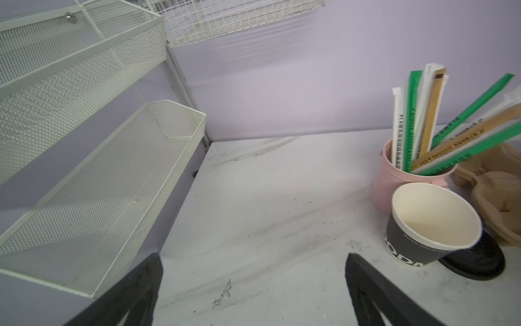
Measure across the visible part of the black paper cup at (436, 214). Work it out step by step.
Actual size ≈ 10.0 cm
Edges: (428, 262), (441, 187)
Size in pixels = sqrt((441 - 428)^2 + (262 - 187)^2) = 76 px
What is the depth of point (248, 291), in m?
0.324
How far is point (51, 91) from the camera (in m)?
0.173
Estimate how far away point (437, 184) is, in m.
0.272
